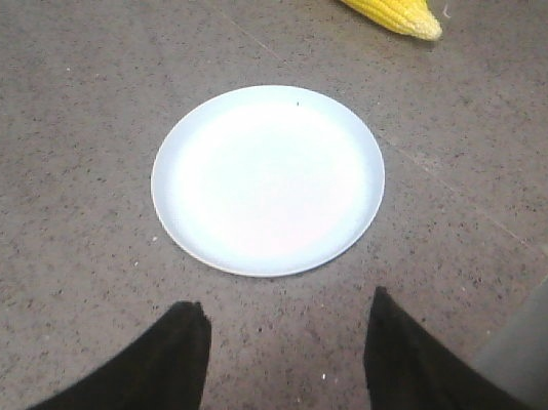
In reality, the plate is 7.2 in wide.
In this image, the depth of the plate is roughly 16.4 in.
